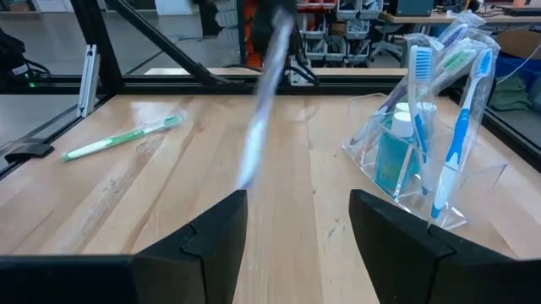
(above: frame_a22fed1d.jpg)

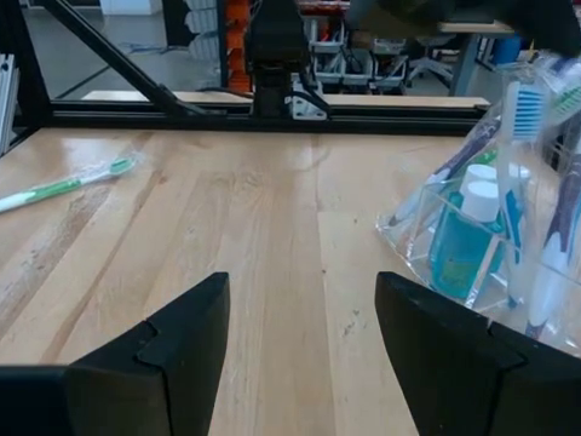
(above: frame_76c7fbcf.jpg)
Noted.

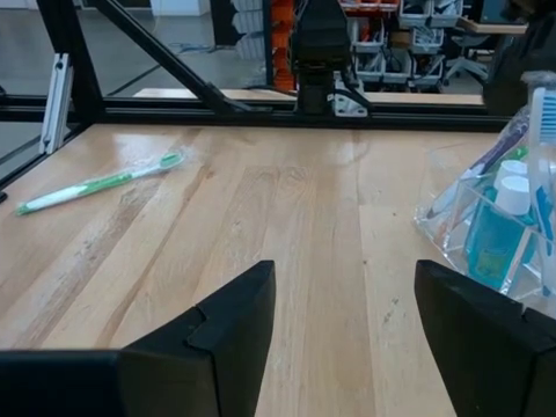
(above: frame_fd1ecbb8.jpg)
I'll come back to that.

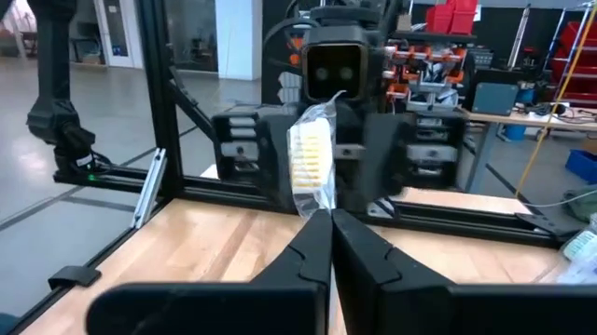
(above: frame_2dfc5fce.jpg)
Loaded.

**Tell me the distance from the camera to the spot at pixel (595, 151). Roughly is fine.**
~2.82 m.

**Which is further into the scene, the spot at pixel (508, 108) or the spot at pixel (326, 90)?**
The spot at pixel (508, 108).

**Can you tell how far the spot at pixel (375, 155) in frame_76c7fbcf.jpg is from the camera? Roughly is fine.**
~0.53 m.

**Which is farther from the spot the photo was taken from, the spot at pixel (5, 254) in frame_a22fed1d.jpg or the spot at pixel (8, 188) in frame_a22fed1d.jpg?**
The spot at pixel (8, 188) in frame_a22fed1d.jpg.

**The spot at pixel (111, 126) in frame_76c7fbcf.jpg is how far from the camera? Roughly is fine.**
~0.58 m.

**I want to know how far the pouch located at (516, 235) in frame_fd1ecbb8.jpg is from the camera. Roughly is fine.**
~0.26 m.

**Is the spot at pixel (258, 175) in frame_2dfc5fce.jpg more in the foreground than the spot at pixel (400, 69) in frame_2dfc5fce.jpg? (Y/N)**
Y.

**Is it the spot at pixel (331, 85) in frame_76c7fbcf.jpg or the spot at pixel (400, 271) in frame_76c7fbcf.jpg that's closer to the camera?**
The spot at pixel (400, 271) in frame_76c7fbcf.jpg.

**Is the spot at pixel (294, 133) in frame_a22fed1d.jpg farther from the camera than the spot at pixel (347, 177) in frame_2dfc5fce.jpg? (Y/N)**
Y.

